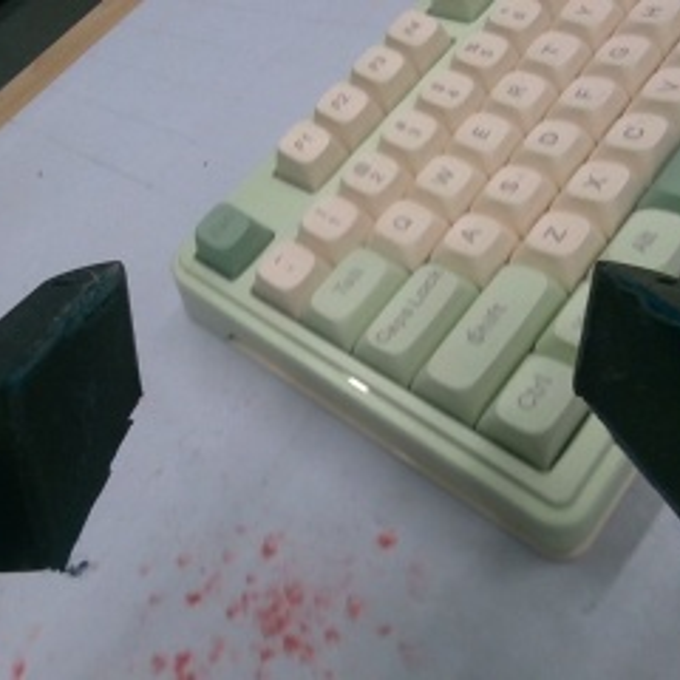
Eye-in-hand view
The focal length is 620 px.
### A hand sweeping in sideways from the left side of the frame would come level with which one first, the Ctrl key at <230, 236> or the Shift key at <474, 361>?
the Ctrl key

### Leave the leftmost of the two items and take the other. Which one gets taken, the Shift key at <474, 361> or the Ctrl key at <230, 236>?
the Shift key

### Does the keyboard at <545, 134> come after or before the image centre in a left-to-right scan?
after

### After applying np.flipud to the image, which would appear higher, the Shift key at <474, 361> or the Ctrl key at <230, 236>?
the Shift key

### In normalised coordinates running from -1 at the left edge to +1 at the right edge, is the keyboard at <545, 134>'s horizontal coordinate positive or negative?
positive

